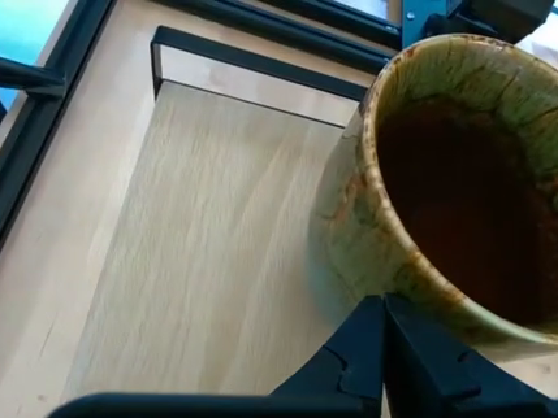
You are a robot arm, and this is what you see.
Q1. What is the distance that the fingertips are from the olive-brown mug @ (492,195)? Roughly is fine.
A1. 10 centimeters

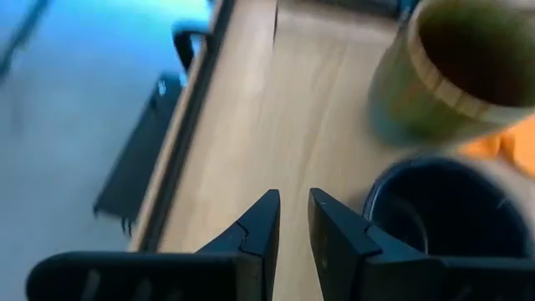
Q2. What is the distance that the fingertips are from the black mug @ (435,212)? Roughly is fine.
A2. 17 centimeters

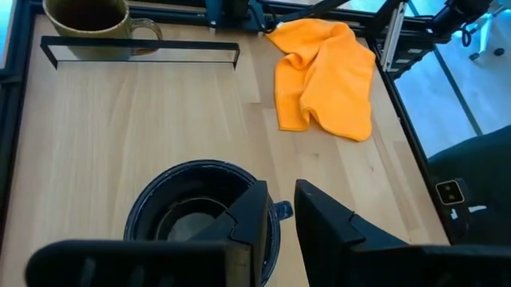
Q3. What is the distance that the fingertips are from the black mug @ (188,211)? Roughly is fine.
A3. 19 centimeters

